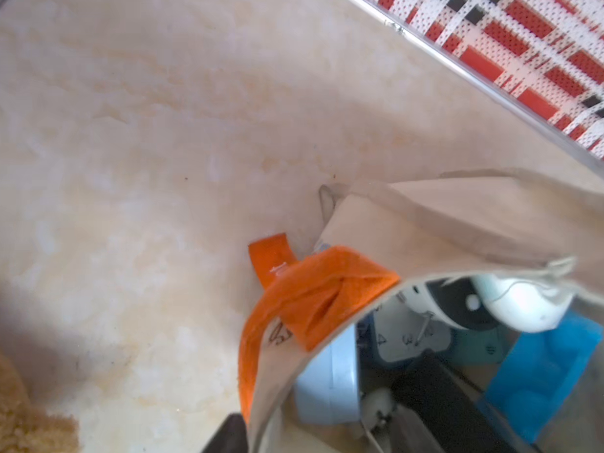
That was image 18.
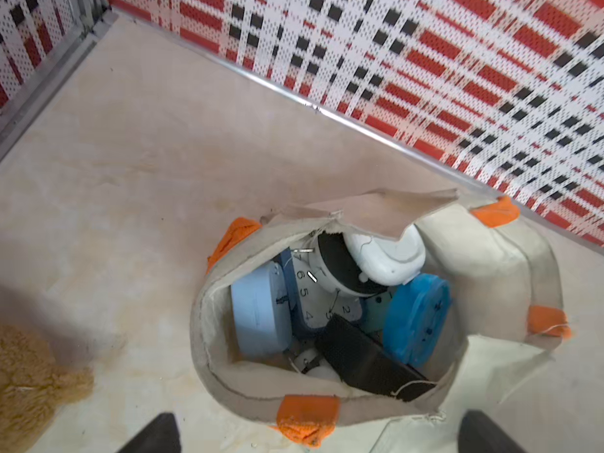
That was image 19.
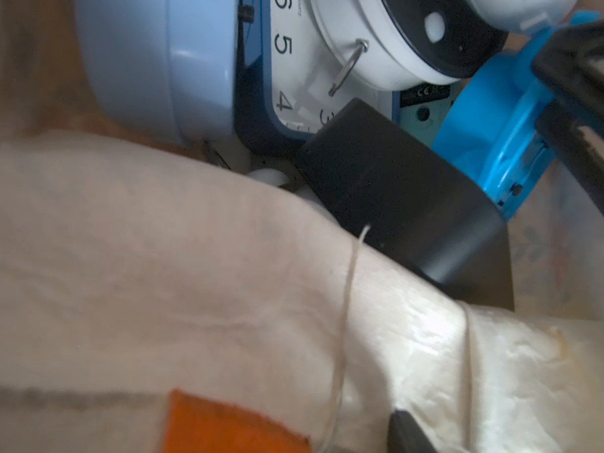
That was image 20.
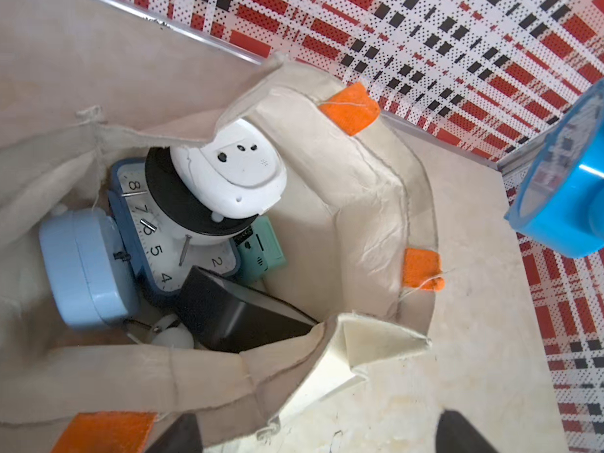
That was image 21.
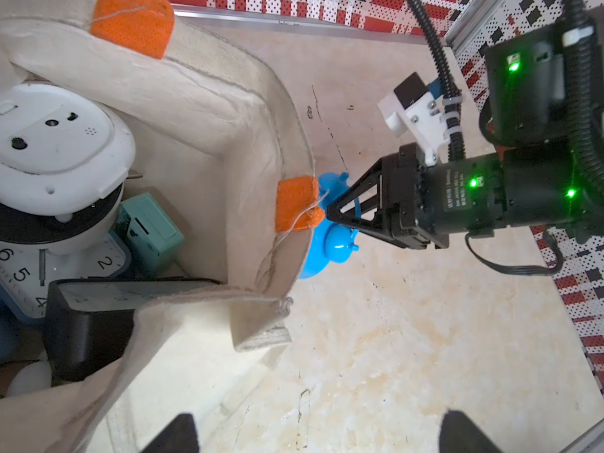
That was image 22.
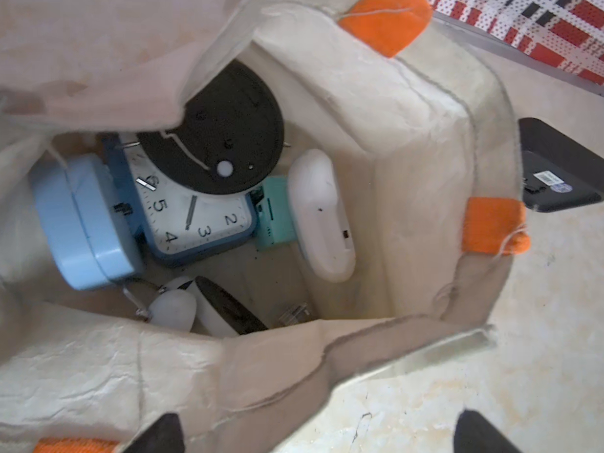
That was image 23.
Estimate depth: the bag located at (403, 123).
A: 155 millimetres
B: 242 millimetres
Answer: B
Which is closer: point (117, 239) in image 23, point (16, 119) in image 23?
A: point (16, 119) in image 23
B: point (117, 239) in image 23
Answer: A
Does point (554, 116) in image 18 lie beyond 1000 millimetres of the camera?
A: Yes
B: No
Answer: B
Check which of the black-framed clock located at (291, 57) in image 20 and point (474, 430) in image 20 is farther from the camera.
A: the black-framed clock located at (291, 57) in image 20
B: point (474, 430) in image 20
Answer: A
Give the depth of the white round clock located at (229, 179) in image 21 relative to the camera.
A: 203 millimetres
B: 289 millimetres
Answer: B
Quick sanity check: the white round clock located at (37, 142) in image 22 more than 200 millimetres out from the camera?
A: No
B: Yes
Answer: B
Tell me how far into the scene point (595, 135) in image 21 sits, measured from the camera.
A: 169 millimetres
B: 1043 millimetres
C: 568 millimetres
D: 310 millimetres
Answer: A
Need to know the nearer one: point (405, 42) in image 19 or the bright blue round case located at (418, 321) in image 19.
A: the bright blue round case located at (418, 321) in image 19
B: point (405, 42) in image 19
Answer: A
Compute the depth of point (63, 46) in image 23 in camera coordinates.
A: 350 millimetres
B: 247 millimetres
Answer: A
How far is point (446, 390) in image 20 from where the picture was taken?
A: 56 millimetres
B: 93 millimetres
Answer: B
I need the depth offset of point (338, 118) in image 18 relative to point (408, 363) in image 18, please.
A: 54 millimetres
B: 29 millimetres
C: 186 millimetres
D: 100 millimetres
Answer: D
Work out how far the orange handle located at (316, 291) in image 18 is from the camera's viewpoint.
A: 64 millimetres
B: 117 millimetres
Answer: B
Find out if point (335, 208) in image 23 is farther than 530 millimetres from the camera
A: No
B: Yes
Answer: A
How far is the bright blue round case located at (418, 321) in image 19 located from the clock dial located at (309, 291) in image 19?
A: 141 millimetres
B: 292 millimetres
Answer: A
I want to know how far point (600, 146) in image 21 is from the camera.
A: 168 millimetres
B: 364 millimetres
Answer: A
